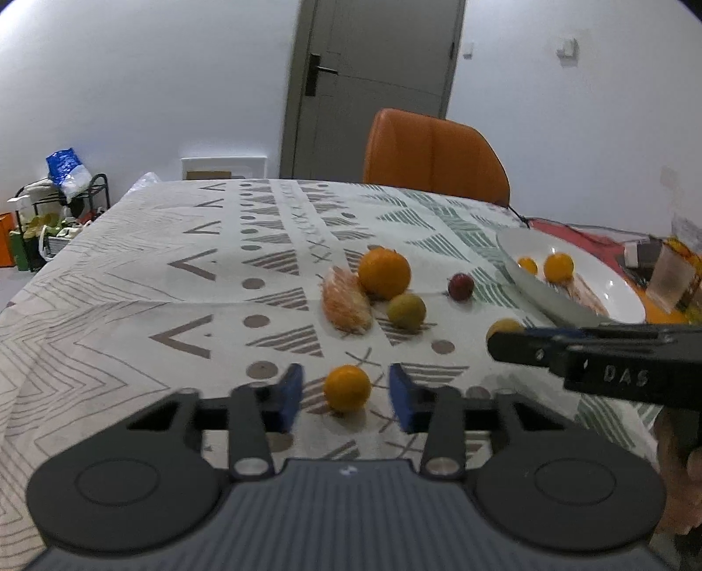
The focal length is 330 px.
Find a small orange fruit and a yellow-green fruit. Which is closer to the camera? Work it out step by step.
Small orange fruit: pixel (347, 385), depth ≈ 15.7 cm
Yellow-green fruit: pixel (406, 310), depth ≈ 22.5 cm
Depths: 15.7 < 22.5
Closer to the camera: small orange fruit
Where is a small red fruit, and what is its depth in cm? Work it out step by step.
Location: (461, 284)
Opposite edges: (457, 301), (464, 273)
Apparent size = sqrt((464 - 457)^2 + (301 - 273)^2) = 29 px
Real size ≈ 2.5 cm
Depth = focal length * real size / apparent size = 330 * 2.5 / 29 = 28.4 cm
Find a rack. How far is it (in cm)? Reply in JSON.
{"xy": [98, 183], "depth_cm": 130.6}
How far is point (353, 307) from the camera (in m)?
0.223
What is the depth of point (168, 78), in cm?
117.3
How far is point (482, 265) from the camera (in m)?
0.340
